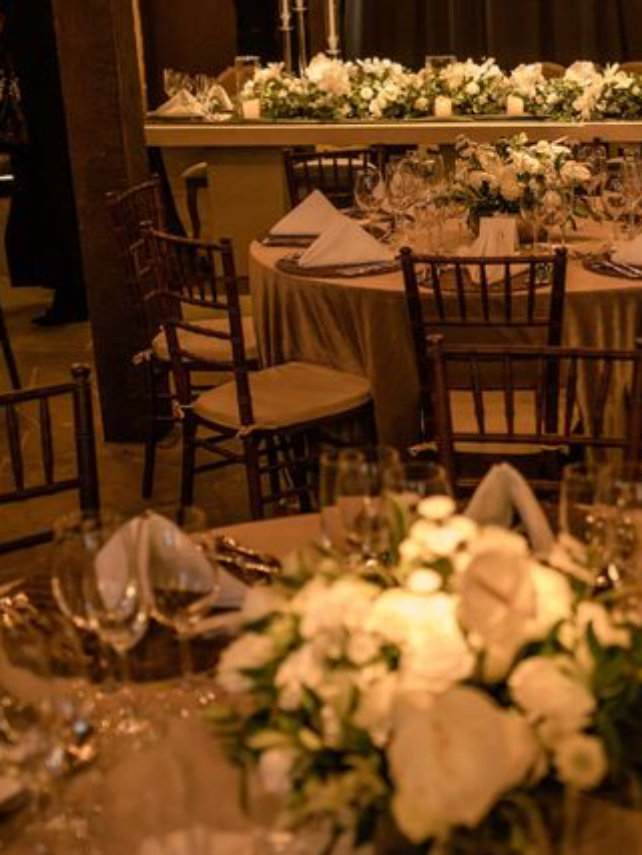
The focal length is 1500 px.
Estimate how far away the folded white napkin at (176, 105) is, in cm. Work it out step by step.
Edge pixels: (154, 110), (205, 110)
Physical size ≈ 26.7 cm
Size in the image = 205 - 154 = 51 px
Distance = focal length × physical size / size in the image = 1500 × 26.7 / 51 = 785.3 cm
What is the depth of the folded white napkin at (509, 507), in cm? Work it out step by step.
Edge pixels: (470, 497), (555, 540)
Physical size ≈ 12.5 cm
Size in the image = √((555 - 470)² + (540 - 497)²) = 95 px
Distance = focal length × physical size / size in the image = 1500 × 12.5 / 95 = 197.4 cm
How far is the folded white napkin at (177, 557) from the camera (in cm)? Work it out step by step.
Edge pixels: (96, 586), (246, 585)
Physical size ≈ 18.9 cm
Size in the image = √((246 - 96)² + (586 - 585)²) = 150 px
Distance = focal length × physical size / size in the image = 1500 × 18.9 / 150 = 189.0 cm
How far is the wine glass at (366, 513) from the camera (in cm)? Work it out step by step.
Edge pixels: (374, 449), (364, 562)
Physical size ≈ 13.9 cm
Size in the image = √((374 - 364)² + (562 - 449)²) = 113 px
Distance = focal length × physical size / size in the image = 1500 × 13.9 / 113 = 184.5 cm
